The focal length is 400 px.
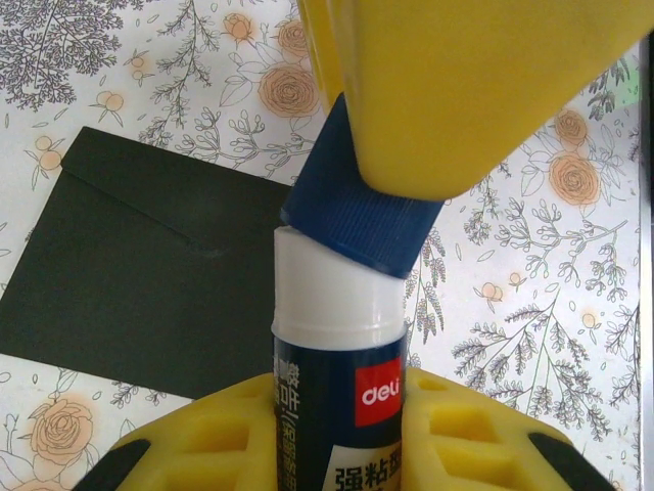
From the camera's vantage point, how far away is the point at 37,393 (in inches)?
7.44

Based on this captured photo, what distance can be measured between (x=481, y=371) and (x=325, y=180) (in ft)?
0.676

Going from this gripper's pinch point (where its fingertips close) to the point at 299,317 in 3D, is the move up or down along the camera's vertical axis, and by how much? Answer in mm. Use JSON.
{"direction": "up", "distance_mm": 23}

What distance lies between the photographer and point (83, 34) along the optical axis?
0.779ft

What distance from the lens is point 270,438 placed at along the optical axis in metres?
0.067

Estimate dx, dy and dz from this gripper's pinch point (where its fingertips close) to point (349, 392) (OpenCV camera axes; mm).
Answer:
(1, -11, -31)

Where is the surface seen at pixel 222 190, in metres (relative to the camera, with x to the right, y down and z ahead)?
(-0.062, -0.032, 0.227)

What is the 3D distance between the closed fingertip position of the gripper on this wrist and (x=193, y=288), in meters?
0.139

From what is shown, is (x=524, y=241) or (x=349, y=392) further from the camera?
(x=524, y=241)

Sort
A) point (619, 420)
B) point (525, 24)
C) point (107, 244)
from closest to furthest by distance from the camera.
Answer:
point (525, 24) < point (107, 244) < point (619, 420)

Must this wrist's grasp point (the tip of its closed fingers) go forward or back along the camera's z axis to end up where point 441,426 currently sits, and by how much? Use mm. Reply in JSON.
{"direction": "back", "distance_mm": 23}

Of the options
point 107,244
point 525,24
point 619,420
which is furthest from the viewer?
point 619,420

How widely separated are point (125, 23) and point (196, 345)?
20.2 cm

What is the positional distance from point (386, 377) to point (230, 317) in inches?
6.26

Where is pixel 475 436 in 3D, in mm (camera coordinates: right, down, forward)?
(26, 34, 72)

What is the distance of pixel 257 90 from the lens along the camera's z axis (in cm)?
24.8

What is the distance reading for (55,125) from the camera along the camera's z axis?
8.72 inches

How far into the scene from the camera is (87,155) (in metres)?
0.217

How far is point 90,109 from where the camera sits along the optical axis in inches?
8.94

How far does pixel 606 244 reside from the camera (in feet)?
0.867

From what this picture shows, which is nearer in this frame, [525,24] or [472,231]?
[525,24]

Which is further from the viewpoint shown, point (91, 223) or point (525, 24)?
point (91, 223)

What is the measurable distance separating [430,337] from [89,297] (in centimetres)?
18.5

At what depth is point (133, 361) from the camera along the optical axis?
0.198 metres

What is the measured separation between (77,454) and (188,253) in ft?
0.353

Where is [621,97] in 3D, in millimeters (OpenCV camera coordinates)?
(221, -113, 299)
